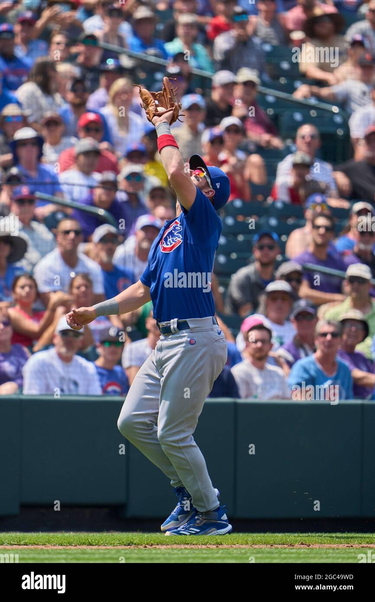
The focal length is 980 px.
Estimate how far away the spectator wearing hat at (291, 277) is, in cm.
930.5
